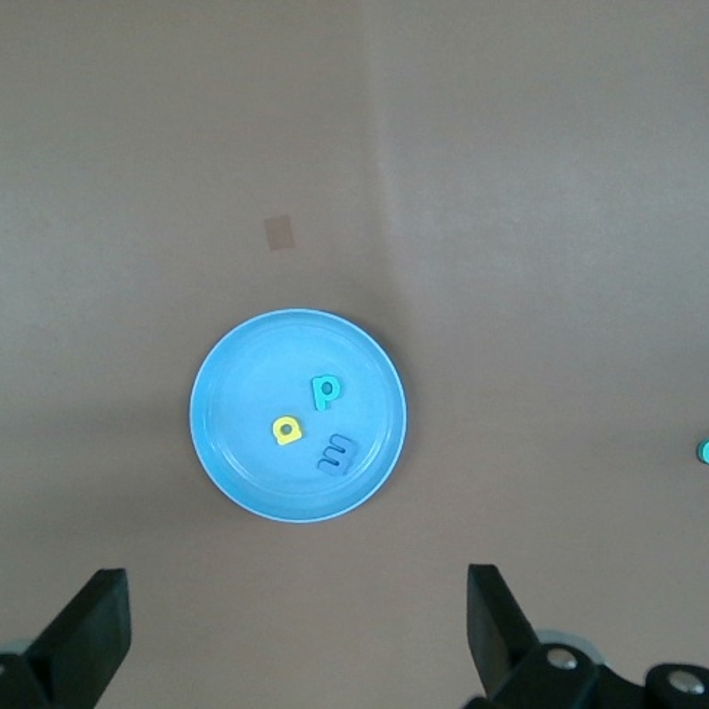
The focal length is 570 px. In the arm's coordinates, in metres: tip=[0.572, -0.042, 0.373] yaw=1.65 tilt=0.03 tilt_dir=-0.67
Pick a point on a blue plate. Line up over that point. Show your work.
Blue plate: at (228, 443)
Where the gripper would land: (334, 383)
Gap right in the picture ≈ -0.103 m
Gap up in the picture ≈ -0.055 m
Picture right, in the arm's axes = (cos(yaw), sin(yaw)) = (cos(1.65), sin(1.65)) = (-0.079, 0.997)
Picture up, in the arm's axes = (-sin(yaw), cos(yaw)) = (-0.997, -0.079)
Move = gap right · picture right + gap up · picture up = -0.103 · (-0.079, 0.997) + (-0.055) · (-0.997, -0.079) = (0.063, -0.098) m
Goal = tip + move = (0.572, -0.042) + (0.063, -0.098) = (0.635, -0.140) m
Length of the move = √(0.063² + (-0.098)²) = 0.117 m
Lined up before the move (within 0.02 m)? 0.117 ≥ 0.02, so no
